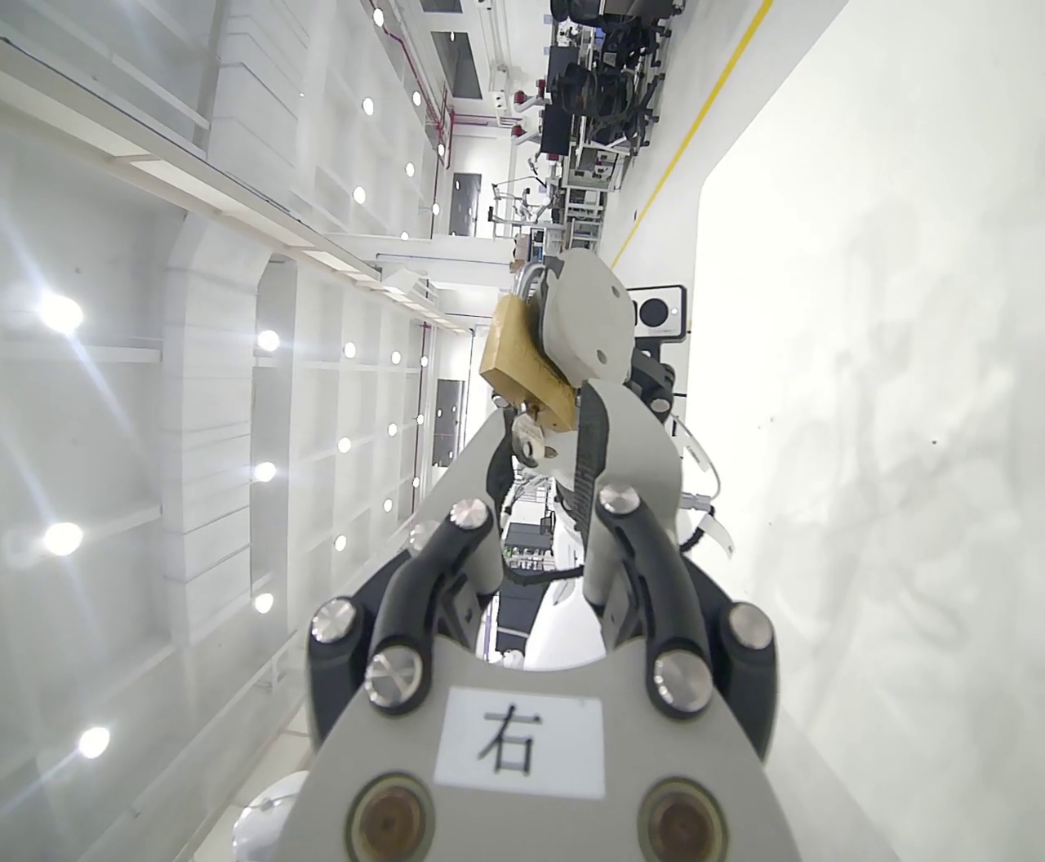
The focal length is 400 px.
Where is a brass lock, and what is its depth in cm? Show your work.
Location: (522, 368)
Edge pixels: (493, 387), (545, 358)
Size in pixels = √((545 - 493)² + (387 - 358)²) = 60 px
Actual size ≈ 2.5 cm
Distance = focal length · actual size / size in pixels = 400 · 2.5 / 60 = 16.7 cm
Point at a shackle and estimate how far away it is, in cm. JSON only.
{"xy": [530, 277], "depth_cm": 16.8}
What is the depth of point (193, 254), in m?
3.212
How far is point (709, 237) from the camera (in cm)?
56.4
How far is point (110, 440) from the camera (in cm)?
288.7
